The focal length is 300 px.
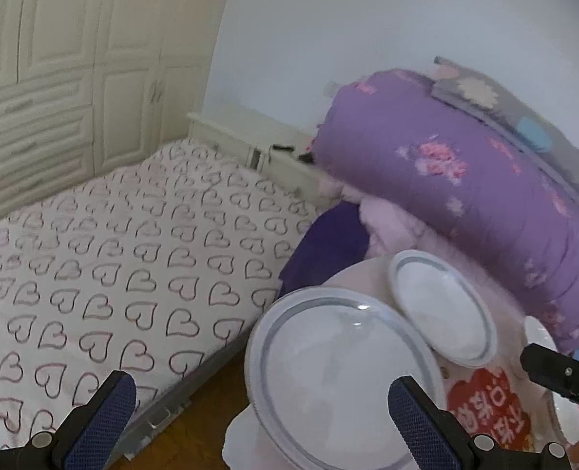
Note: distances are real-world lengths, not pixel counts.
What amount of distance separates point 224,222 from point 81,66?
1032 millimetres

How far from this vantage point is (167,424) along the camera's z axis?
31.12 inches

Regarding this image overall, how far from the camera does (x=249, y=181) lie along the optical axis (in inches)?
48.41

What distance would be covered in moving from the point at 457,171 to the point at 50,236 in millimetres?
1074

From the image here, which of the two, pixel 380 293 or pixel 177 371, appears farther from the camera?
pixel 177 371

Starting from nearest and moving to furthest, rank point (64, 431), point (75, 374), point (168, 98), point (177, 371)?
point (64, 431), point (75, 374), point (177, 371), point (168, 98)

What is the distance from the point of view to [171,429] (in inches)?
30.83

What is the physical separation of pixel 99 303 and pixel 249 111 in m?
1.313

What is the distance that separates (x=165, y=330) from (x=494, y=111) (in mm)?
1069

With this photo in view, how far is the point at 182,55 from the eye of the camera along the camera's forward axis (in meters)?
1.480

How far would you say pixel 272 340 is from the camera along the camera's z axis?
25.5 cm

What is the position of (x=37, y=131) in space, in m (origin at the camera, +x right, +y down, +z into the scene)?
(-1.076, -0.529, 0.997)

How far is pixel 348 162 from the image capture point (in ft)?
2.486

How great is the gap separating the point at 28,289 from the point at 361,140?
886mm

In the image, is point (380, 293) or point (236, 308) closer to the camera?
point (380, 293)

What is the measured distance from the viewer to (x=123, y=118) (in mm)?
1399

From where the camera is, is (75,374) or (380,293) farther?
(75,374)

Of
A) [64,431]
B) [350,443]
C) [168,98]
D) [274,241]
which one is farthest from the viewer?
[168,98]

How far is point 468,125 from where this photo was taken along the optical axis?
66.3 centimetres

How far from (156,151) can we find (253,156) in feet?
1.484

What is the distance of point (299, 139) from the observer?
1431mm

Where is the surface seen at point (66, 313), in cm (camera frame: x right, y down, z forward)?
(-51.6, 16.3, 57.0)

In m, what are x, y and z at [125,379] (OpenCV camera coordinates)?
(-0.049, 0.042, 0.077)
